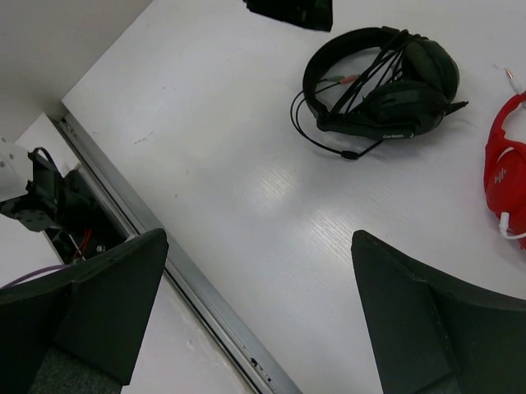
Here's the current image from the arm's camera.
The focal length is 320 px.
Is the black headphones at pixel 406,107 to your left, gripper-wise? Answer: No.
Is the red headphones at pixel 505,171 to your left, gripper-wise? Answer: No.
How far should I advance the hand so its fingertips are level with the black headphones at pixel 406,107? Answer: About 216 mm.
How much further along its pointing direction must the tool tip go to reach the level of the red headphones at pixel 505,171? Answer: About 135 mm.
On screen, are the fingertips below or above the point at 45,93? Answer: Below.
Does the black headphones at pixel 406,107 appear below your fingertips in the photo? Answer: No.
